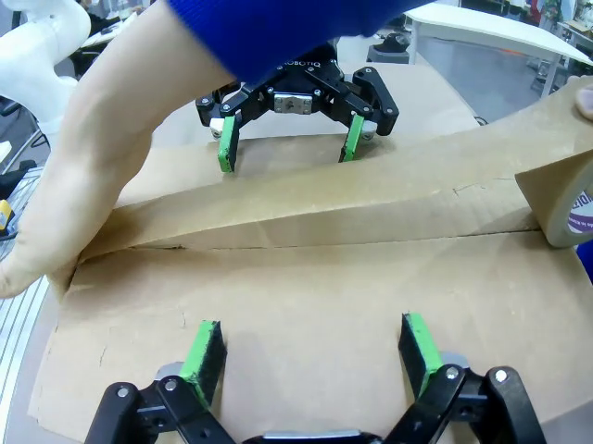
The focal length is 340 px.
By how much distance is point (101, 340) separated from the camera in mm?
253

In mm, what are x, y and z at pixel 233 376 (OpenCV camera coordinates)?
(-33, 80, 176)

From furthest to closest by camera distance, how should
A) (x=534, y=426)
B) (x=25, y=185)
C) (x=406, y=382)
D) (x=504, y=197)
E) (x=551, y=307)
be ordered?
(x=25, y=185), (x=504, y=197), (x=551, y=307), (x=406, y=382), (x=534, y=426)

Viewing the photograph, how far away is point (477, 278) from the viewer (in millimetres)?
222

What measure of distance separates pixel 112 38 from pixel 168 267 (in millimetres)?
1961

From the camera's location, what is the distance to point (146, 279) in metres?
0.296

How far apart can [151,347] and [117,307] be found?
0.062 m

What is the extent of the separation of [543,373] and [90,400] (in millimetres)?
322

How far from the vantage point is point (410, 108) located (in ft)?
1.632

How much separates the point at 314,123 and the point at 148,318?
1.236 feet

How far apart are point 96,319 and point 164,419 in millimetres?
209

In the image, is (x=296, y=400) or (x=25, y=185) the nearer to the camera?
(x=296, y=400)

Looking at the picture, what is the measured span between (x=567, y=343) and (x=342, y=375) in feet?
0.648

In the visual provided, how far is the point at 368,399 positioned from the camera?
0.524 feet

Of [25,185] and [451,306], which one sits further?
[25,185]

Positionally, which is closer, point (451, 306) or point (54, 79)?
point (451, 306)

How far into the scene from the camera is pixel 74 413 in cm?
20.8

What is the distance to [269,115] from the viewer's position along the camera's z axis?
549 millimetres

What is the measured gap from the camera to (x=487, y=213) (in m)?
0.303

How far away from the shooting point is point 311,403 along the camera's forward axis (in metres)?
0.163

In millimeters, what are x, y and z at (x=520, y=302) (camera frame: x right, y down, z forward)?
(191, 58, 233)

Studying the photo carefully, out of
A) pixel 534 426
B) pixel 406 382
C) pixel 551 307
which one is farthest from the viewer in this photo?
pixel 551 307

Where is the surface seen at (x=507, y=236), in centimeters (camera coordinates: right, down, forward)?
(20.8, 0.4, 28.0)
